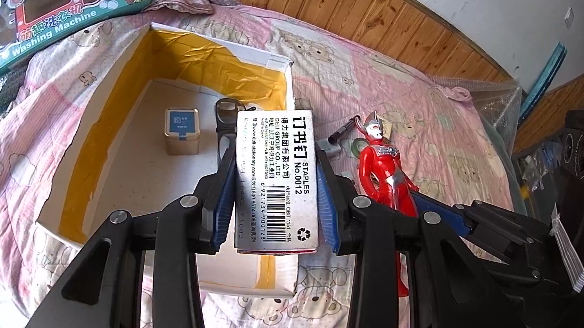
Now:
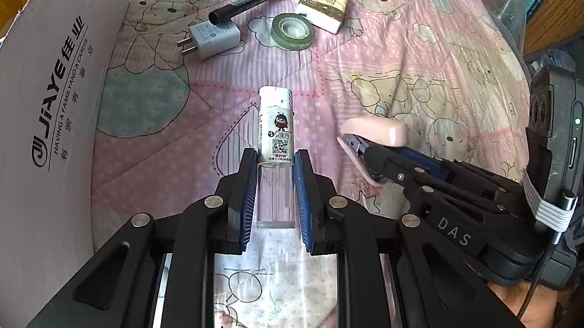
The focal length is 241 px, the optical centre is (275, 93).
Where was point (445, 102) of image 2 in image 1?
[438, 194]
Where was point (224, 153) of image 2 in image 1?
hidden
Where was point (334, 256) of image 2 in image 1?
hidden
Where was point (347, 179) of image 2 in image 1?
hidden
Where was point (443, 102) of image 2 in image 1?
[436, 193]
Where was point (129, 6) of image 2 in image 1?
hidden
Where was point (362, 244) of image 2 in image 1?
on the gripper
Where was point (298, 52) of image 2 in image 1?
hidden
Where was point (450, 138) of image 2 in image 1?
hidden
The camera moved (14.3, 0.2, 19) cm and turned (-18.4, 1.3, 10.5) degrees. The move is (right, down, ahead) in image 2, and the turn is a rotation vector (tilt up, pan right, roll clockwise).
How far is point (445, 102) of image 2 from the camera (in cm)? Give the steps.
Same point in image 1: (438, 194)
Lens distortion: too large to triangulate
Depth by eye ≈ 26.9 cm
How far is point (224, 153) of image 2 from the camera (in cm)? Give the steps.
Same point in image 1: hidden, so can't triangulate
Depth by eye ≈ 18.1 cm
